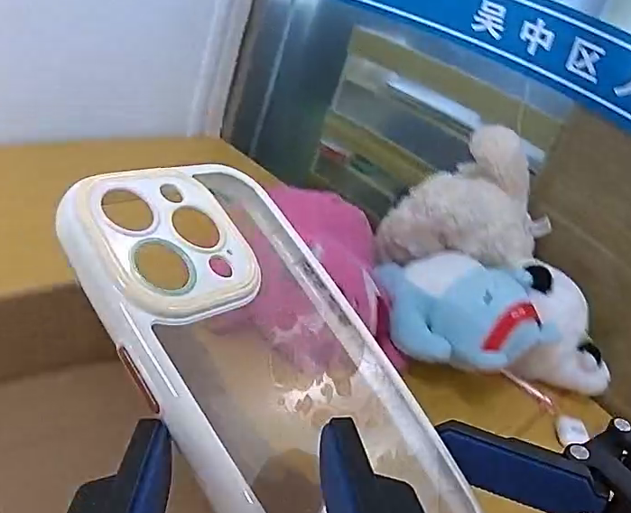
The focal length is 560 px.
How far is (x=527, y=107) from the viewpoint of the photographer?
70.7 centimetres

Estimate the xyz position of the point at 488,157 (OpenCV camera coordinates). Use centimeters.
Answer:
(21.3, -12.1, 65.2)

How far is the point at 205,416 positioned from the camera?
116mm

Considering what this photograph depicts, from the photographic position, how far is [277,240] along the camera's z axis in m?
0.168

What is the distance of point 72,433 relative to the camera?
1.251ft

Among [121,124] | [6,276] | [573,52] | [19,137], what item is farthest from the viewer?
[121,124]

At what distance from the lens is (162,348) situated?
0.123 m

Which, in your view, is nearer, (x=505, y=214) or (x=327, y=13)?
(x=505, y=214)

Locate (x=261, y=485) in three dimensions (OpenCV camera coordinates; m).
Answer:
(-0.012, 0.054, 0.124)

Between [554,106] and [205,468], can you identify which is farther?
[554,106]

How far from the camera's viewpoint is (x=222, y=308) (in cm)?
14.0

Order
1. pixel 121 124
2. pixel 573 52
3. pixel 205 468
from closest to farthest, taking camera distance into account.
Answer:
pixel 205 468, pixel 573 52, pixel 121 124

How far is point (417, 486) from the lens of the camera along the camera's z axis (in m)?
0.149

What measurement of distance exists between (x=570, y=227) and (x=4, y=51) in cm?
84.7

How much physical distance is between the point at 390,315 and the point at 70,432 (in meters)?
0.342

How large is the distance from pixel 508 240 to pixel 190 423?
0.599m

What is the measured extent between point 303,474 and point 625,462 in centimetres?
10.7

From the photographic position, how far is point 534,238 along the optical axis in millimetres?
734

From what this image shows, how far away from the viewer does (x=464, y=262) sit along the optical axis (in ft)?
1.978

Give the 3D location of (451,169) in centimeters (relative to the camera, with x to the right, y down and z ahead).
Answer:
(20.6, -13.1, 81.6)

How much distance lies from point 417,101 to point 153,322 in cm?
78.3

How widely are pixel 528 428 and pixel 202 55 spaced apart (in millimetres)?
807

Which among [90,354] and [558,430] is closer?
[90,354]
